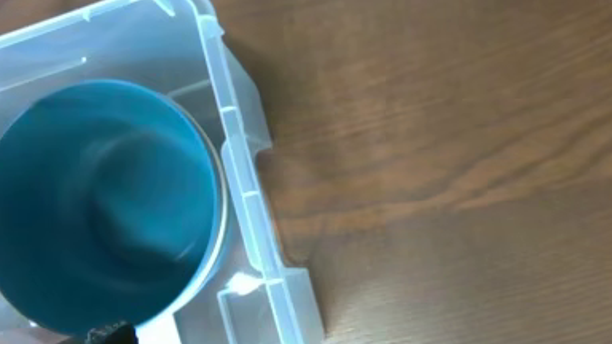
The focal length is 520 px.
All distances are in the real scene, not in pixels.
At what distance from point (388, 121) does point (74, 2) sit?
0.30 meters

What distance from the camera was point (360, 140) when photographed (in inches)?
16.53

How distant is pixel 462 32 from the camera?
40.8 cm

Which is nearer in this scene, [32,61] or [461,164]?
[32,61]

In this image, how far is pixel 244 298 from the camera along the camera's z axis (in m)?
0.42

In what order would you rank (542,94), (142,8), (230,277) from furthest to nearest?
1. (230,277)
2. (542,94)
3. (142,8)

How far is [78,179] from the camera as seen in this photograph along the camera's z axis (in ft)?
1.36

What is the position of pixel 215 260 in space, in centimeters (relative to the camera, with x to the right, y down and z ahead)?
(-6.1, 6.1, 37.0)

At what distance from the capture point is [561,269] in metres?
0.37

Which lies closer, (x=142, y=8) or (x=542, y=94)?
(x=142, y=8)

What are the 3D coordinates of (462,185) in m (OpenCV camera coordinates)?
(0.125, 0.011, 0.397)

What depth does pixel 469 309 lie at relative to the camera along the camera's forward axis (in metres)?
0.39

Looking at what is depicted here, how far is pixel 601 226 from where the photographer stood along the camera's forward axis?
1.208 feet

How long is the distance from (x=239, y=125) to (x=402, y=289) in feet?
0.62

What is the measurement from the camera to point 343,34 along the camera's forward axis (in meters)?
0.43

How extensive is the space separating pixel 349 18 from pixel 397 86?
0.07 metres

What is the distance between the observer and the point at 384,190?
0.41 m

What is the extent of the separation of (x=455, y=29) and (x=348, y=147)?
130mm

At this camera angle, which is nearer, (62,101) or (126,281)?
(62,101)

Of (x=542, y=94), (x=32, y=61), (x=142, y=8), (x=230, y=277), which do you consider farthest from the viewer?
(x=230, y=277)

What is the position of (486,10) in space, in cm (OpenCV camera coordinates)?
(14.7, -13.2, 40.5)

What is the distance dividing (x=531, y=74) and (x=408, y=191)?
0.14 meters

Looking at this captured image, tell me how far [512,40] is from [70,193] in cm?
35.9
